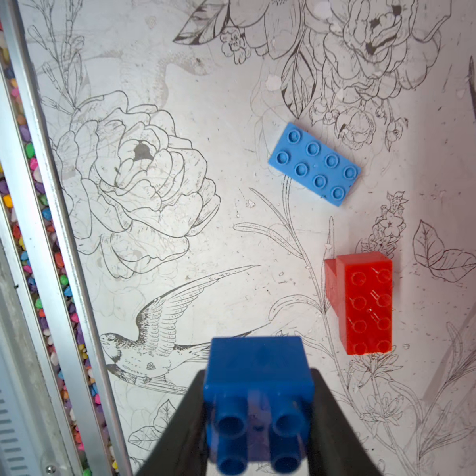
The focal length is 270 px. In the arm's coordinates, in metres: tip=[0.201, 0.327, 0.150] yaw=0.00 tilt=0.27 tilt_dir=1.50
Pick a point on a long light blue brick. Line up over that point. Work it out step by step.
Long light blue brick: pixel (314, 164)
Where the gripper would land: (258, 386)
Offset right in the image ≈ 0.043 m
Offset up in the image ≈ 0.076 m
Image right, in the arm's axes = (cos(yaw), sin(yaw)) = (cos(0.00), sin(0.00)) = (1.000, 0.000)
Image up, in the arm's axes = (-sin(yaw), cos(yaw)) = (0.000, 1.000)
Move = offset right * image right + offset up * image up = 0.043 * (1.000, 0.000) + 0.076 * (0.000, 1.000) = (0.043, 0.076) m
Goal = tip + move = (0.201, 0.327) + (0.043, 0.076) = (0.244, 0.403) m
Distance to move = sqrt(0.043^2 + 0.076^2) = 0.087 m
Lined up to begin with (within 0.02 m)? 0.087 >= 0.02, so no
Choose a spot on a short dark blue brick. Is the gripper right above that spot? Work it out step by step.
Short dark blue brick: pixel (256, 371)
Where the gripper would land: (258, 386)
Offset right in the image ≈ -0.001 m
Offset up in the image ≈ 0.014 m
Image right, in the arm's axes = (cos(yaw), sin(yaw)) = (cos(0.00), sin(0.00)) = (1.000, 0.000)
Image up, in the arm's axes = (-sin(yaw), cos(yaw)) = (0.000, 1.000)
Move = offset right * image right + offset up * image up = -0.001 * (1.000, 0.000) + 0.014 * (0.000, 1.000) = (-0.001, 0.014) m
Goal = tip + move = (0.201, 0.327) + (-0.001, 0.014) = (0.200, 0.341) m
Distance to move = sqrt((-0.001)^2 + 0.014^2) = 0.014 m
Lined up (within 0.02 m)? 0.014 < 0.02, so yes
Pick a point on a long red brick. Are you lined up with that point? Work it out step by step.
Long red brick: pixel (367, 305)
Where the gripper would land: (258, 386)
Offset right in the image ≈ 0.074 m
Offset up in the image ≈ -0.010 m, after correcting for the viewing angle (in raw pixels, the point is above the landing spot)
Image right, in the arm's axes = (cos(yaw), sin(yaw)) = (cos(0.00), sin(0.00)) = (1.000, 0.000)
Image up, in the arm's axes = (-sin(yaw), cos(yaw)) = (0.000, 1.000)
Move = offset right * image right + offset up * image up = 0.074 * (1.000, 0.000) + (-0.010) * (0.000, 1.000) = (0.074, -0.010) m
Goal = tip + move = (0.201, 0.327) + (0.074, -0.010) = (0.275, 0.317) m
Distance to move = sqrt(0.074^2 + (-0.010)^2) = 0.075 m
Lined up (within 0.02 m)? 0.075 >= 0.02, so no
